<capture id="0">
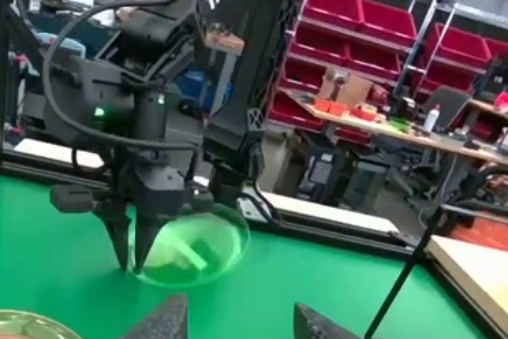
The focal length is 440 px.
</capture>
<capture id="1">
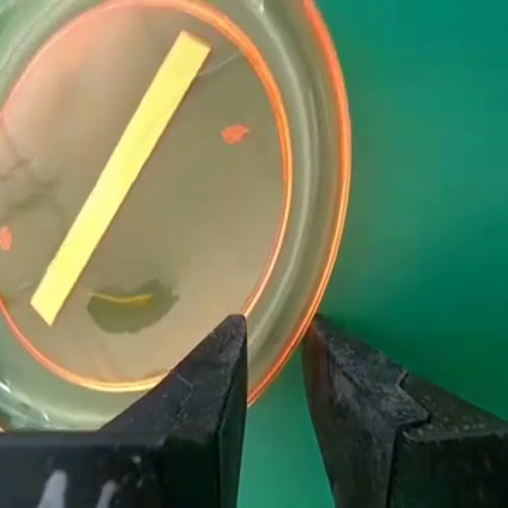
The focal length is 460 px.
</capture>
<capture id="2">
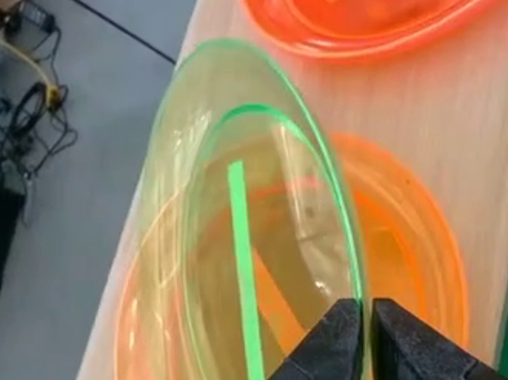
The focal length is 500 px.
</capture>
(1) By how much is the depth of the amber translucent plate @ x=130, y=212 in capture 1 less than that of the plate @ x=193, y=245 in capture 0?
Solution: 41.1 cm
